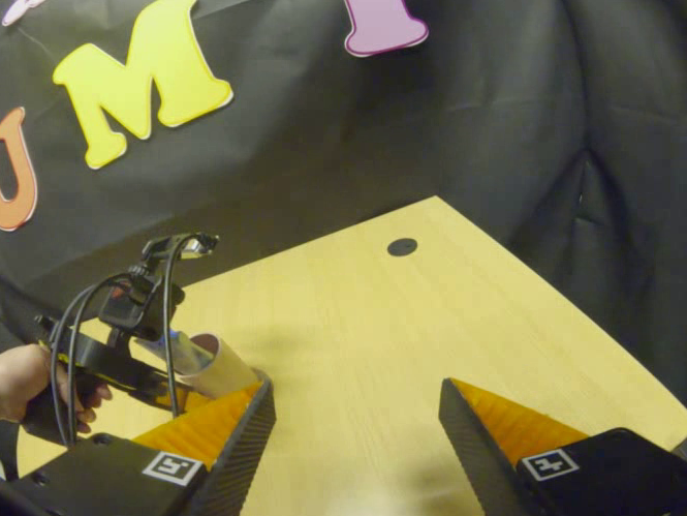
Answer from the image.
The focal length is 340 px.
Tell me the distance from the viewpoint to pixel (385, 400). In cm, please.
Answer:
35.6 cm
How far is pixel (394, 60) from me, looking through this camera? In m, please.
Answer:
0.540 m
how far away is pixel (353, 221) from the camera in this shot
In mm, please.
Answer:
707 mm
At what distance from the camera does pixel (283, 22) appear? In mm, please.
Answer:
472 mm
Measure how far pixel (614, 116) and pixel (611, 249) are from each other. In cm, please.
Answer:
39.7 cm
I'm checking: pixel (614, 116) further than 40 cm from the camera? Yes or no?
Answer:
yes
